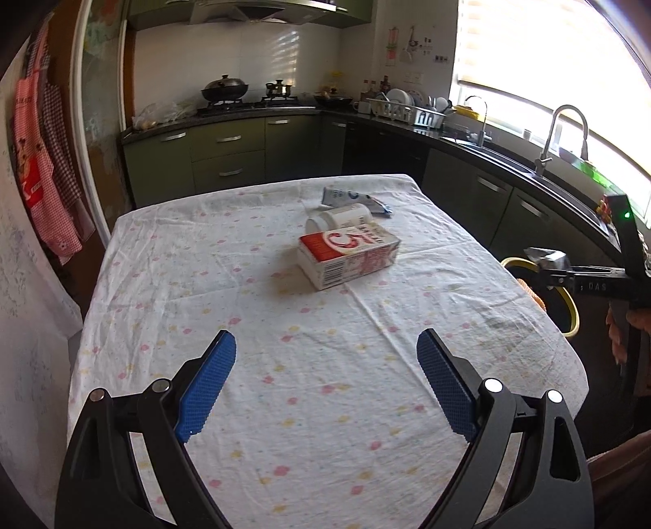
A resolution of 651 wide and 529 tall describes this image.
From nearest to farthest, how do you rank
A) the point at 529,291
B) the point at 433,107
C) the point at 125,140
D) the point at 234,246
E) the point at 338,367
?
the point at 338,367 < the point at 234,246 < the point at 529,291 < the point at 125,140 < the point at 433,107

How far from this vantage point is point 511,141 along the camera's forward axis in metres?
0.95

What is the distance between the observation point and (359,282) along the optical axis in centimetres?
28.4

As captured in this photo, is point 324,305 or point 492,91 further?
point 492,91

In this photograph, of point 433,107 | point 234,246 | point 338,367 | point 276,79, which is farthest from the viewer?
point 276,79

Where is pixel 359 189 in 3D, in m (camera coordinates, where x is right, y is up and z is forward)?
(0.073, 0.158, 0.478)

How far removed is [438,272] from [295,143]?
1.47m

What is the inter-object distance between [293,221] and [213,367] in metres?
0.31

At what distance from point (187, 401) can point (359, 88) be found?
2130 mm

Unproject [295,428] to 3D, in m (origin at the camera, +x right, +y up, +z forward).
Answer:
(-0.020, -0.118, 0.157)

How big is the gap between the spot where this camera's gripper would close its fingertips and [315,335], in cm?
9.9

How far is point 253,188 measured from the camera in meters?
0.41

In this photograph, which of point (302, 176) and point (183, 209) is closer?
point (183, 209)

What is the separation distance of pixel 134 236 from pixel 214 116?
1218 millimetres

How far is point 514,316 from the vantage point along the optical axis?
0.25 meters

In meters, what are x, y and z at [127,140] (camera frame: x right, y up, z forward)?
(-1.071, 0.702, 0.919)

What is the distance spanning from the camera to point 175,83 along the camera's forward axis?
1176 millimetres

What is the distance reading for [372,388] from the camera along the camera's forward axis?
18.7 cm

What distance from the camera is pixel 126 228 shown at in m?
0.31

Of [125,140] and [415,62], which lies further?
[415,62]

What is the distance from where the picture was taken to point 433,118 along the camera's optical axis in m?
1.18

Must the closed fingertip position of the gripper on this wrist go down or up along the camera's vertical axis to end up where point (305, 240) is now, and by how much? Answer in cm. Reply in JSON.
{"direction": "up", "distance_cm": 6.5}

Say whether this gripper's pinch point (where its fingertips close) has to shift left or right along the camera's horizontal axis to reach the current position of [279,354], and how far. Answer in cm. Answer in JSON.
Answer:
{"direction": "left", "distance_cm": 3.7}

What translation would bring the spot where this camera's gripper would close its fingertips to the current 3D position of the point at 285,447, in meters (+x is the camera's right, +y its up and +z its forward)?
(-0.026, -0.094, 0.014)

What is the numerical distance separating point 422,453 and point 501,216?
876 mm

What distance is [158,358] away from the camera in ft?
0.60

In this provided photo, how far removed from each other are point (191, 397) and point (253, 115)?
1.56m
